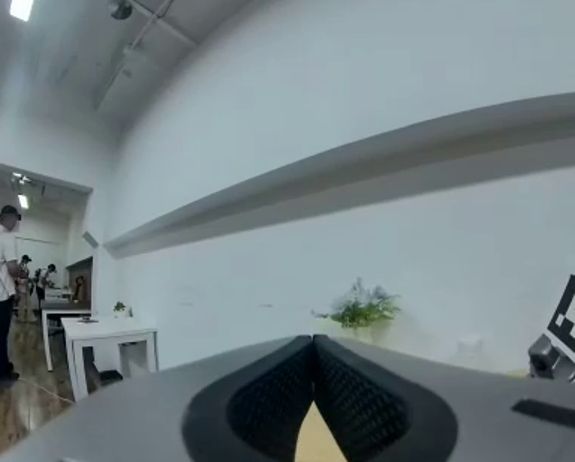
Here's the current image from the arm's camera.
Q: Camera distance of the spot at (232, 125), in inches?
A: Approx. 39.4 inches
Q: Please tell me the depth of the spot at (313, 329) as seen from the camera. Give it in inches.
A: Approx. 30.9 inches
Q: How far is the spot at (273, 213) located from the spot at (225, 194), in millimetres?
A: Approx. 237 millimetres
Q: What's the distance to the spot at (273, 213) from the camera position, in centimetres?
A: Approx. 97.6 centimetres
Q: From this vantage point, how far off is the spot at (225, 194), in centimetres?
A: Approx. 99.7 centimetres
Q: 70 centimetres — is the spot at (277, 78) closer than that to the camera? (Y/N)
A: N
